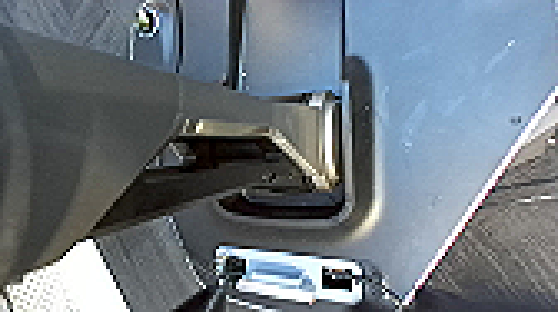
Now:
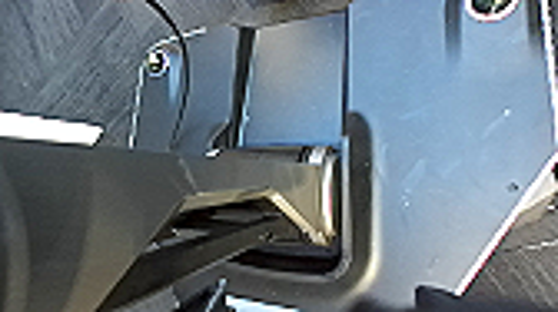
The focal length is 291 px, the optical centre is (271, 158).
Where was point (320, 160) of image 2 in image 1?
[320, 104]
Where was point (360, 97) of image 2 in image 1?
[358, 41]
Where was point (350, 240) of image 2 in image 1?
[353, 184]
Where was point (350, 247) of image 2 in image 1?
[353, 191]
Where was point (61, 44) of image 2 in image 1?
[46, 16]
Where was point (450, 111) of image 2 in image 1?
[452, 47]
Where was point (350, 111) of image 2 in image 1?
[349, 55]
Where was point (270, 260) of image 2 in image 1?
[275, 211]
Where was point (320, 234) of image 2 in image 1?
[323, 177]
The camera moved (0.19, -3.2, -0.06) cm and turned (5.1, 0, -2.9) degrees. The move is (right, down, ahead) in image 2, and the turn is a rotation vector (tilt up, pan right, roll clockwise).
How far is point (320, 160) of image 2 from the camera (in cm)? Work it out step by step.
In image 1: (320, 104)
Lens distortion: small
Without the rotation = (320, 104) rotated by (-5.1, 0, 2.9) degrees = (321, 133)
Parallax in y = 133 - 160 = -27 px
Pixels from centre = 133 - 158 = -25 px
Depth = (focal length · move down - pixels from centre · move ahead) / parallax = (291 · (-3.2) - (-25) · (-0.06)) / (-27) = (-931.2 - 1.5) / (-27) = -932.7 / (-27) = 34.5 cm
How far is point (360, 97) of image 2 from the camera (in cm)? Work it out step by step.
In image 1: (358, 41)
Lens distortion: small
Without the rotation = (358, 41) rotated by (-5.1, 0, 2.9) degrees = (360, 74)
Parallax in y = 74 - 97 = -23 px
Pixels from centre = 74 - 158 = -84 px
Depth = (focal length · move down - pixels from centre · move ahead) / parallax = (291 · (-3.2) - (-84) · (-0.06)) / (-23) = (-931.2 - 5.04) / (-23) = -936.24 / (-23) = 40.7 cm
